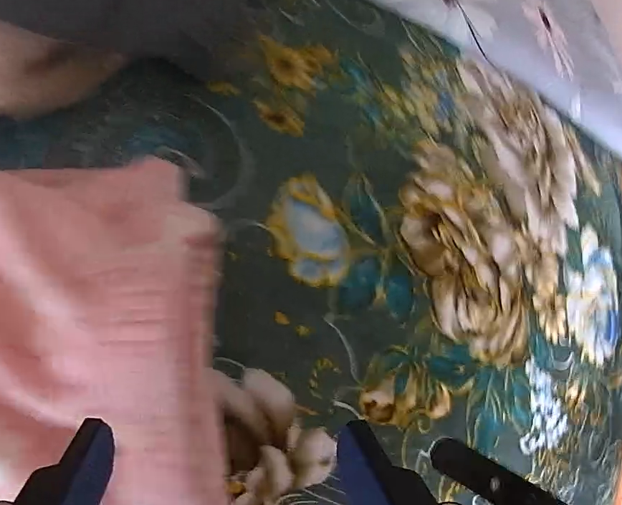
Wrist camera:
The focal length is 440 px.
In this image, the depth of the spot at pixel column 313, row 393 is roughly 32 cm.
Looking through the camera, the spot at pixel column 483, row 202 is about 44 cm away.
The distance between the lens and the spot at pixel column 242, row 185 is 32 cm.
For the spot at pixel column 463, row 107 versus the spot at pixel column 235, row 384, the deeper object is the spot at pixel column 463, row 107.
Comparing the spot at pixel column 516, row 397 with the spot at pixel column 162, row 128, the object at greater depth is the spot at pixel column 516, row 397.
